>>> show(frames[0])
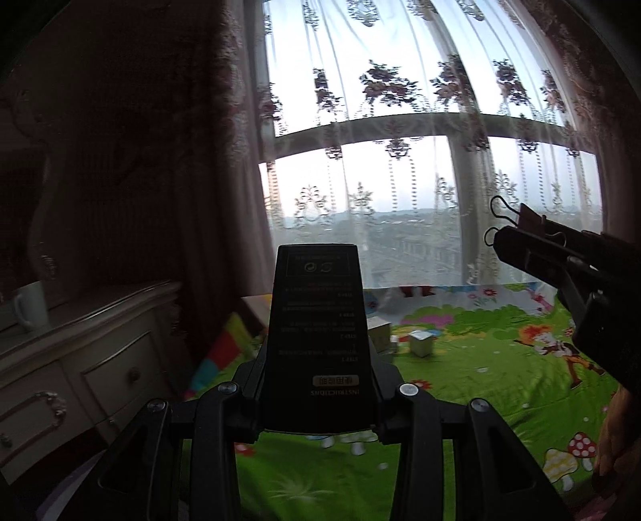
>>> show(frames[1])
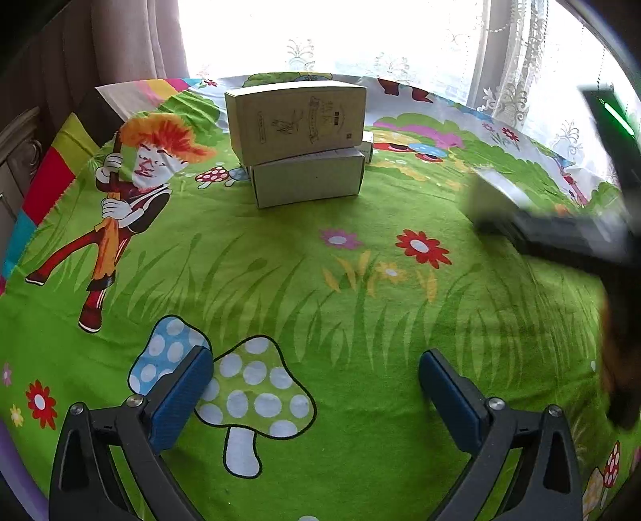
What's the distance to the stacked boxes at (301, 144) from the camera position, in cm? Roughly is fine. 16 centimeters
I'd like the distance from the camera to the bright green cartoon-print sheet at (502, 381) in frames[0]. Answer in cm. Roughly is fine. 30 centimeters
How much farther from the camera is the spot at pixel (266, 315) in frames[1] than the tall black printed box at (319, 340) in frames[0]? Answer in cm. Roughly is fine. 4 centimeters
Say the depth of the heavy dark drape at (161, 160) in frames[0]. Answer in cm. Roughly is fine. 52 centimeters
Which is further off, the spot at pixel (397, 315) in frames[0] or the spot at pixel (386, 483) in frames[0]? the spot at pixel (397, 315) in frames[0]
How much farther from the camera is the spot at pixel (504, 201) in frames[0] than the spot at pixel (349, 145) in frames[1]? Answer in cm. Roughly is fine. 40 centimeters
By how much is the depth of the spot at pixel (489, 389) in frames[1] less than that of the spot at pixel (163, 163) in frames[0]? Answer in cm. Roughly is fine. 42 centimeters
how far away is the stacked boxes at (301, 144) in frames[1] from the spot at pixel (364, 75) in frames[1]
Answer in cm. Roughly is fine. 34 centimeters
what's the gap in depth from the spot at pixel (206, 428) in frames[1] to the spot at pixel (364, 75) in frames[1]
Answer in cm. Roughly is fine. 24 centimeters
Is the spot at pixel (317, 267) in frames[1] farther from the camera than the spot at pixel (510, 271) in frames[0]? nope
